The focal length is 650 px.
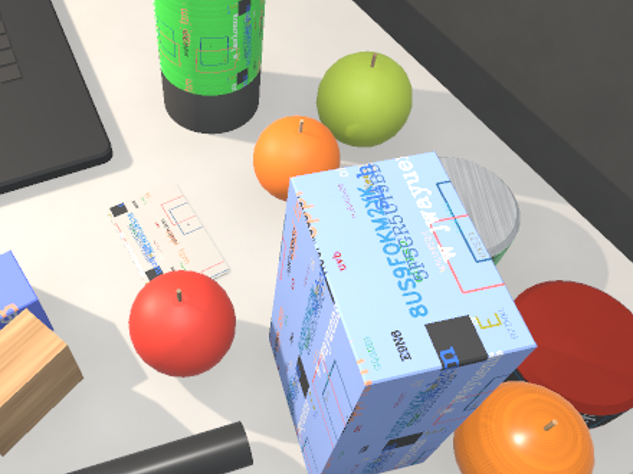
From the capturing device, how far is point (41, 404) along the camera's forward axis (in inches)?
13.73

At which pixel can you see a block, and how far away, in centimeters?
(12,381), 32.2 centimeters

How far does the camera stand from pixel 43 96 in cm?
48.3

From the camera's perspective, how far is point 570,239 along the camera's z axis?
47.8 cm

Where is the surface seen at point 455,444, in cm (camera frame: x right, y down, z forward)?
(7.3, 11.1, 35.5)

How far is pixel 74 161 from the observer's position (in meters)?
0.452

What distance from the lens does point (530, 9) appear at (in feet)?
2.121

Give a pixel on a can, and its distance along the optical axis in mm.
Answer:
[586, 349], 390 mm

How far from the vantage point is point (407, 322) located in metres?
0.242

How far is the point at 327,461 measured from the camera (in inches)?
12.17

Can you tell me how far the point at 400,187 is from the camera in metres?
0.278
